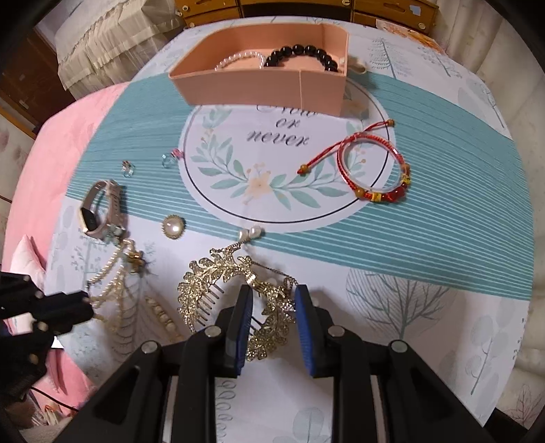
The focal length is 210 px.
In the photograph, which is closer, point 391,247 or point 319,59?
point 391,247

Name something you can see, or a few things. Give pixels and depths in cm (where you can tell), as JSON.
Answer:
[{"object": "pink-gold watch", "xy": [99, 212], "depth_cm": 18.6}, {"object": "red cord bracelet", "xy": [372, 170]}, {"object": "pink jewelry box", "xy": [258, 83], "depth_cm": 16.0}, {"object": "gold leaf hair comb", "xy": [217, 284], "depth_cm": 13.6}, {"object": "pearl bracelet", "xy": [237, 58]}, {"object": "pearl brooch", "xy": [173, 226], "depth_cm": 16.0}]

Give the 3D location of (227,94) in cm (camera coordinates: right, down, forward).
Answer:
(-4.5, -12.7, 18.0)

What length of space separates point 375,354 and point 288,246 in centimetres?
9.4

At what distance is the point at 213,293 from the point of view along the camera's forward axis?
12.9 cm

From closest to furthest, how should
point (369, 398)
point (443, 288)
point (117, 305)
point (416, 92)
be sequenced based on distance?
point (369, 398), point (443, 288), point (117, 305), point (416, 92)

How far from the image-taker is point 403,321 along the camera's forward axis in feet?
0.390

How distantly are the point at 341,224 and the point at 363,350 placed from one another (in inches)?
3.80

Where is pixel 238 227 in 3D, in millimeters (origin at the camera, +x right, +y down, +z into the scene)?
(-25, 4, 156)

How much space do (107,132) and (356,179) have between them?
1.133ft

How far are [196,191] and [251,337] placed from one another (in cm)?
12.2

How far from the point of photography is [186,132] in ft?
0.634

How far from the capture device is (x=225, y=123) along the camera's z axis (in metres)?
0.188

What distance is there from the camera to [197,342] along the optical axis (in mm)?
67

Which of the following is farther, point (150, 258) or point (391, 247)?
point (150, 258)

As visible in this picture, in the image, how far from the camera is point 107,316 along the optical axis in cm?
15.0

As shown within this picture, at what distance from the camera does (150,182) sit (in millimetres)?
182

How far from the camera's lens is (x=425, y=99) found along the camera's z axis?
17.2cm
